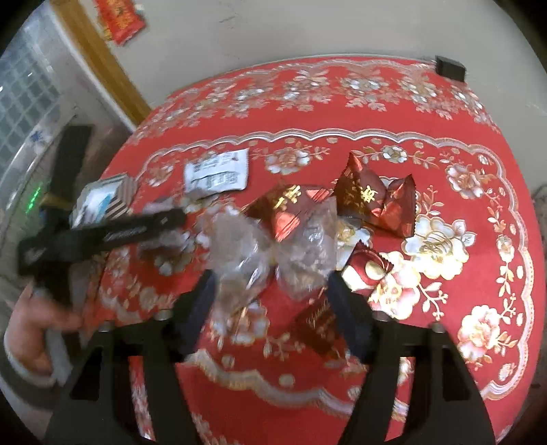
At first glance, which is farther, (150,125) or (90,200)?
(150,125)

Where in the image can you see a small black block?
[450,67]

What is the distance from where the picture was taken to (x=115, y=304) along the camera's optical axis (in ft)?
0.668

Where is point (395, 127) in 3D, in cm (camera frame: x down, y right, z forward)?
(-11.7, 15.1, 20.4)

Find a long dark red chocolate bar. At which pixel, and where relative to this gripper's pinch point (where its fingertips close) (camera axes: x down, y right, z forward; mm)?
(321,325), offset (34, 34, 2)

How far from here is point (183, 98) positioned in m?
0.470

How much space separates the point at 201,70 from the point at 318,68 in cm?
37.9

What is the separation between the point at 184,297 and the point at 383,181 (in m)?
0.186

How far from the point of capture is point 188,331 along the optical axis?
0.233ft

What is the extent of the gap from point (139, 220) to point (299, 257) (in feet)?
0.391

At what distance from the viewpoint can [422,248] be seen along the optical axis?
137 millimetres

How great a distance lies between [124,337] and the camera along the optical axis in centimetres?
5.7

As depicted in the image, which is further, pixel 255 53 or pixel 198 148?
pixel 255 53

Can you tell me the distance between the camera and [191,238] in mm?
213

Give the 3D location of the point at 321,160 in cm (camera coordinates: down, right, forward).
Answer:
(-6.7, 5.3, 21.1)

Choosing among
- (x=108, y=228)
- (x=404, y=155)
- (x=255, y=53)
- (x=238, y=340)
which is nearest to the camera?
(x=108, y=228)

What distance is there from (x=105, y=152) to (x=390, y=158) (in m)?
0.853

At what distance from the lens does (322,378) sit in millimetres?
117

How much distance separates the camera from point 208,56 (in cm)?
44.4
